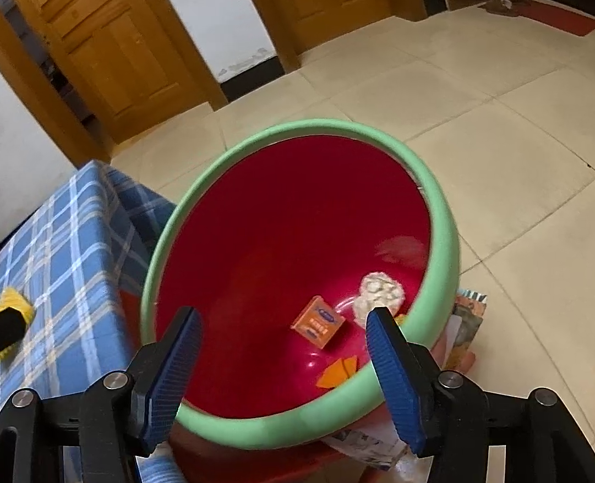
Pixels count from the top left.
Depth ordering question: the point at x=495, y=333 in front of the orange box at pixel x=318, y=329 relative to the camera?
no
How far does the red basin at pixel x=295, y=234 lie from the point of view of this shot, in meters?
0.367 meters
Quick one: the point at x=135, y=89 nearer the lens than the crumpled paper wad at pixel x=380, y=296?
no
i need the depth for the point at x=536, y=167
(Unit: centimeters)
78.0 centimeters
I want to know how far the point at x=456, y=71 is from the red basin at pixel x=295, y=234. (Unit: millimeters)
1283 millimeters
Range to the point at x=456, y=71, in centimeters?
119.6 centimeters
